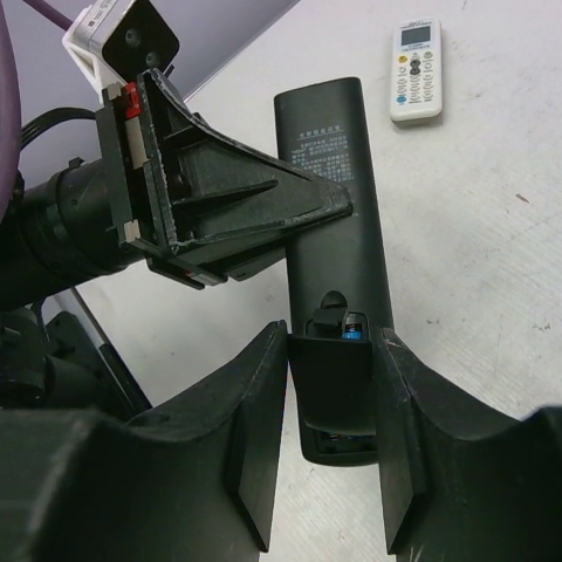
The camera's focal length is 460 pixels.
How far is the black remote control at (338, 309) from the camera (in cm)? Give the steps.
Physical span ≈ 17.8 cm
Endpoints: (325, 82), (348, 462)
Span in pixels = √((348 - 325)² + (462 - 82)²) = 381 px
Distance from the camera = focal length × physical span / span in pixels = 460 × 17.8 / 381 = 21.5 cm
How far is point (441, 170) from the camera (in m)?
0.41
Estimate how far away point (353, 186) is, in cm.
21.5
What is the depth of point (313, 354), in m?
0.16
